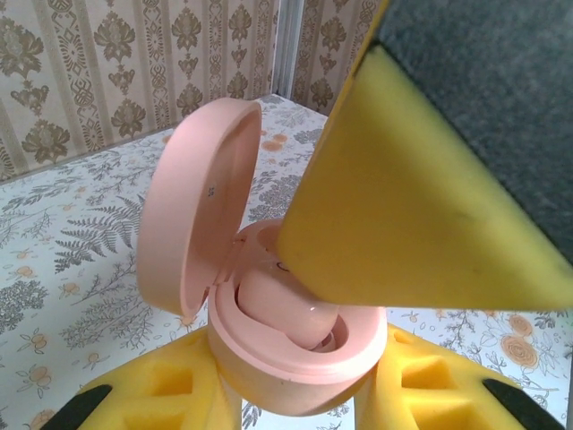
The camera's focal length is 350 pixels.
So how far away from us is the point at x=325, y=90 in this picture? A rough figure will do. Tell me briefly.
About 87cm from the camera.
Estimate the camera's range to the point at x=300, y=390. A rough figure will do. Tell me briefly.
Maybe 6cm.
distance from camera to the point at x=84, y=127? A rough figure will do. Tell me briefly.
58cm or so.
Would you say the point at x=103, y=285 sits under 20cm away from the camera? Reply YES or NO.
NO
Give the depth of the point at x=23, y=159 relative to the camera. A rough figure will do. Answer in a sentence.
Its depth is about 53cm.
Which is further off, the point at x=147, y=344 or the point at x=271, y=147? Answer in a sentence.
The farther one is the point at x=271, y=147.
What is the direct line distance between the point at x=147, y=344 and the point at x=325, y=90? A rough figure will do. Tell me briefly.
approx 72cm
